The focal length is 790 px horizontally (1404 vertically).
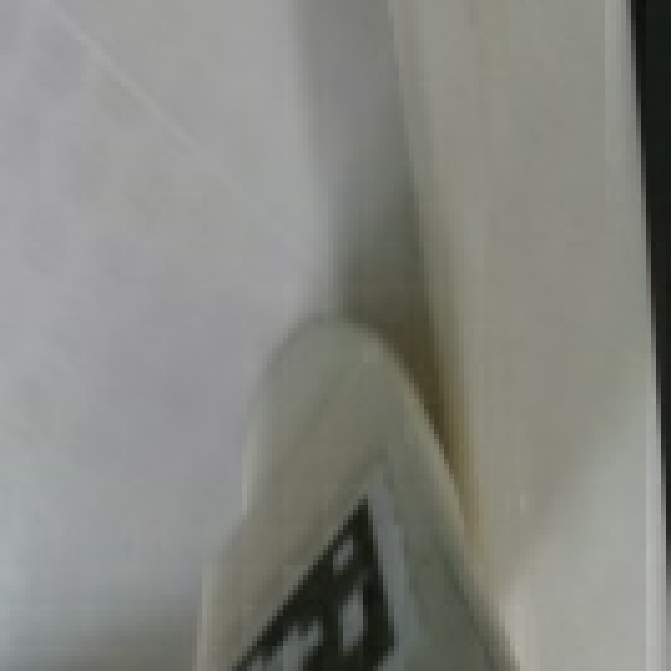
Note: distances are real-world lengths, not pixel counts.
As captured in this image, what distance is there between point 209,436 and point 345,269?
0.028 m

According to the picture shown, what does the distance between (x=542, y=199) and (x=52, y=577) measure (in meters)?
0.088

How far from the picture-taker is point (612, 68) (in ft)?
0.348

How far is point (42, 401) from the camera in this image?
5.18 inches

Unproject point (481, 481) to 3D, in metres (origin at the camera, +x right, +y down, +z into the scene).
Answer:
(0.021, 0.012, 0.113)

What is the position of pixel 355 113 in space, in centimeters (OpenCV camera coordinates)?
(0.3, -2.0, 12.9)

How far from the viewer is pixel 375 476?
93 millimetres

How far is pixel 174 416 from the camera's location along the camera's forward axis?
0.439 ft

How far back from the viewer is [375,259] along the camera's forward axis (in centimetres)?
13.3

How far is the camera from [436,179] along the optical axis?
0.107 meters

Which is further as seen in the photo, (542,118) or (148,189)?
(148,189)

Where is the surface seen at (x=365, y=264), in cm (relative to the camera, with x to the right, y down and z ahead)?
(0.5, -0.7, 13.3)

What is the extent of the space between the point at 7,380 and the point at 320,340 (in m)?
0.051

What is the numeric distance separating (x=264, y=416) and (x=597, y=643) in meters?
0.055

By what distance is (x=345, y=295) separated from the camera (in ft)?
0.438

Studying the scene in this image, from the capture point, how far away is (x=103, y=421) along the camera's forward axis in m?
0.133

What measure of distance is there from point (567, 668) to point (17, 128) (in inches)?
3.80

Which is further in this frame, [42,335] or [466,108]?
[42,335]

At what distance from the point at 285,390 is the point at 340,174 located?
0.022 meters

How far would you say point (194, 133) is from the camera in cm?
12.8

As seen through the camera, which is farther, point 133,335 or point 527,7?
point 133,335
